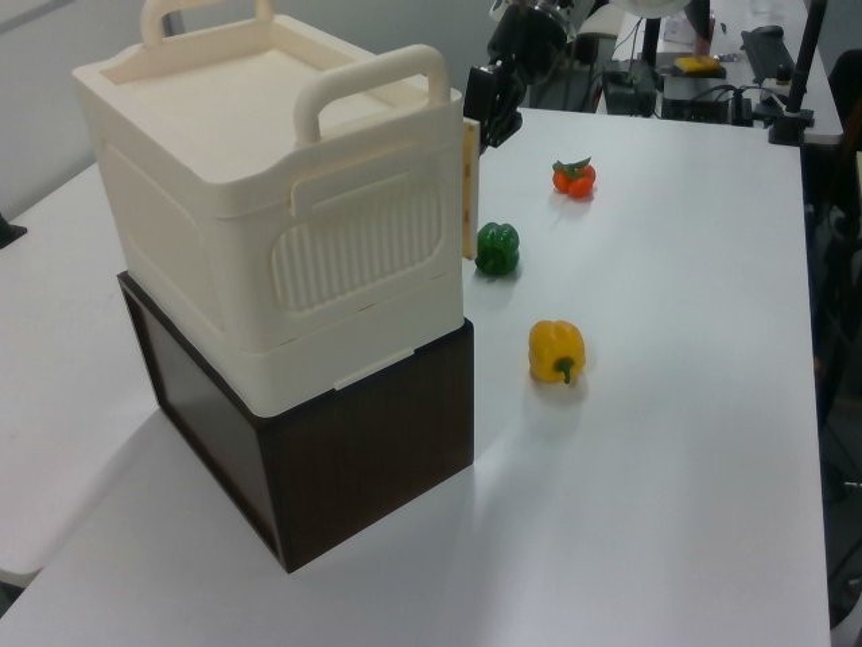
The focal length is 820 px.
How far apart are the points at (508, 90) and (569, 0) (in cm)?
10.9
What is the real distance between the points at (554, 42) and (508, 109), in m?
0.084
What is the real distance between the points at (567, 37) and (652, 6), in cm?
9.5
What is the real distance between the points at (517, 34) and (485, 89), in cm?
7.5
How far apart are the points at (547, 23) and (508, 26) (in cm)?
4.3
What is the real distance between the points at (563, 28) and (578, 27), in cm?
1.6
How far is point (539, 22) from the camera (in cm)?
86.7
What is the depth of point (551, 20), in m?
0.878
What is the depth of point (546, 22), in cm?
87.7
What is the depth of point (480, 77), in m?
0.851
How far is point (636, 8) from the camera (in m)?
0.880
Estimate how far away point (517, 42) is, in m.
0.869
